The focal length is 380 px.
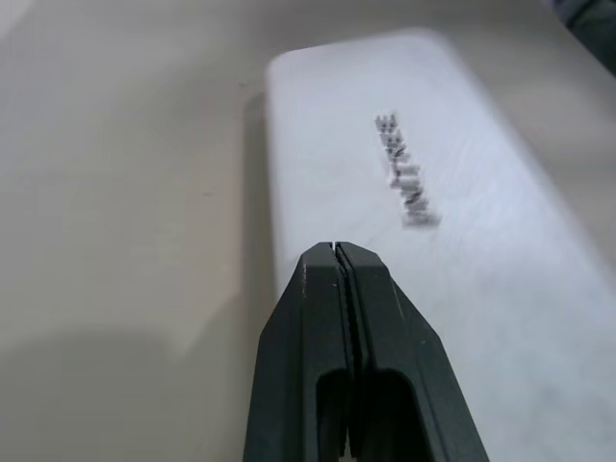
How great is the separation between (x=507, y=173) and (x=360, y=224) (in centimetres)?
4.9

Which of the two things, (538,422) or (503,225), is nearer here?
(538,422)

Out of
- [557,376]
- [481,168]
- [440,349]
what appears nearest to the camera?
[440,349]

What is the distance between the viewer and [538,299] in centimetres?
9.3

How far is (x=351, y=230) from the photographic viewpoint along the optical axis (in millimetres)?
106

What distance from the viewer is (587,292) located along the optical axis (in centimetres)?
9.5

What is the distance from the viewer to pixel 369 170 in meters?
0.118

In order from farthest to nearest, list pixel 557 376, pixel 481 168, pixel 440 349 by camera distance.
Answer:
pixel 481 168
pixel 557 376
pixel 440 349

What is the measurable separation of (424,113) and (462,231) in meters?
0.049

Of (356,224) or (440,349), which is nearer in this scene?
(440,349)

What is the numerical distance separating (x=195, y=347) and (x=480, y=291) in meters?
0.080

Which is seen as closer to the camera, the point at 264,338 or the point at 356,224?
the point at 264,338

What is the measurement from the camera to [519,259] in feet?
0.322

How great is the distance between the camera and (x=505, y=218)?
0.105 m

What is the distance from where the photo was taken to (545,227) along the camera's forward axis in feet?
0.343

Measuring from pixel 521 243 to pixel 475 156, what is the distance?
0.033 metres

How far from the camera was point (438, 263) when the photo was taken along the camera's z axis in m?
0.099

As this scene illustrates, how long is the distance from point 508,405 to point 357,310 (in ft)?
0.142

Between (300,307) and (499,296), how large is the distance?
5.4cm

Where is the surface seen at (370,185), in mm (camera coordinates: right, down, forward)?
(19, -15, 115)

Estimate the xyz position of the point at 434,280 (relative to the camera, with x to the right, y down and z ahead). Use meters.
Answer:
(0.033, 0.012, 0.097)

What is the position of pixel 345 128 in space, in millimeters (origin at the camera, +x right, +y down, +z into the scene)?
(13, -36, 129)

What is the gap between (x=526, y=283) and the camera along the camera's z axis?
0.095 m
